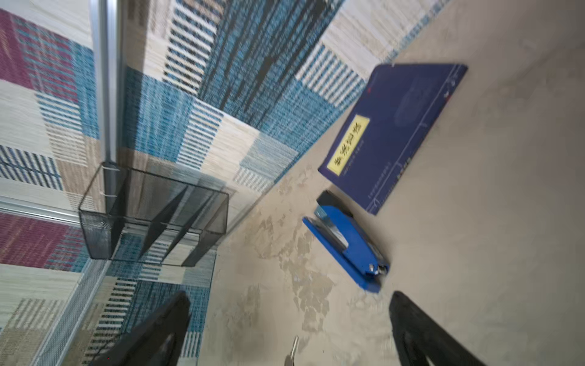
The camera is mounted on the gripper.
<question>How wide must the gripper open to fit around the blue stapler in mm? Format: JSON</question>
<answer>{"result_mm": 48}</answer>
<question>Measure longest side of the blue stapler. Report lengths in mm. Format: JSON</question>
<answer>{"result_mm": 133}</answer>
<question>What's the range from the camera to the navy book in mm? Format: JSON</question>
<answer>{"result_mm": 273}</answer>
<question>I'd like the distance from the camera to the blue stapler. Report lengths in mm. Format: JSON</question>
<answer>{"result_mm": 291}</answer>
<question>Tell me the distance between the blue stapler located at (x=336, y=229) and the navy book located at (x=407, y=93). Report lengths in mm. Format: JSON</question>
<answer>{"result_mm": 196}</answer>
